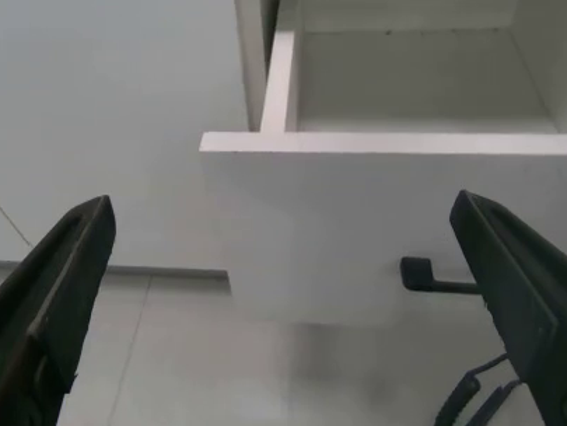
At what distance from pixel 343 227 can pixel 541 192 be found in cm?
11.4

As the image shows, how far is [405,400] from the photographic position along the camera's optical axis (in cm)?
63.5

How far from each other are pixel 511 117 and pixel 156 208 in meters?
0.42

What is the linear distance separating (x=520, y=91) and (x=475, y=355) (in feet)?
1.21

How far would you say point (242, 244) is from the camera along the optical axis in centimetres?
32.5

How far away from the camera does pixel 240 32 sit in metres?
0.39

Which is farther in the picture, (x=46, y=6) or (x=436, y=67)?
(x=436, y=67)

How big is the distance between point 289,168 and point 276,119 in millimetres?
86

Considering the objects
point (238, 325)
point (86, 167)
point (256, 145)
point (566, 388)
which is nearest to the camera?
point (566, 388)

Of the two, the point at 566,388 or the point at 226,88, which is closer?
the point at 566,388

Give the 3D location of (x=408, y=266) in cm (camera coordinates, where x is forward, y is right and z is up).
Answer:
(32.6, 8.5, -3.7)

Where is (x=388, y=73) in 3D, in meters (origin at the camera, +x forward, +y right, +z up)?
(0.567, 0.123, 0.166)

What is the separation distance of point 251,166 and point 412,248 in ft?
0.41

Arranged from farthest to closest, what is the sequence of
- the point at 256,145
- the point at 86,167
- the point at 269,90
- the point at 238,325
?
1. the point at 238,325
2. the point at 86,167
3. the point at 269,90
4. the point at 256,145

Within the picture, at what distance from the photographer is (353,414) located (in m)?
0.62

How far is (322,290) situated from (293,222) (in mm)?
85

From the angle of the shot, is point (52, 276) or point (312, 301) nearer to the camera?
point (52, 276)

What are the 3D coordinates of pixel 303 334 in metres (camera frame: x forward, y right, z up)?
(0.696, 0.028, -0.182)

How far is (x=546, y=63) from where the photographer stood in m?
0.52

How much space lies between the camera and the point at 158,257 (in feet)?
2.11

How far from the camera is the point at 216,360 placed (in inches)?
26.22

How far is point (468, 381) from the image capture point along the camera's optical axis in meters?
0.65

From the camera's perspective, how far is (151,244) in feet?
2.04
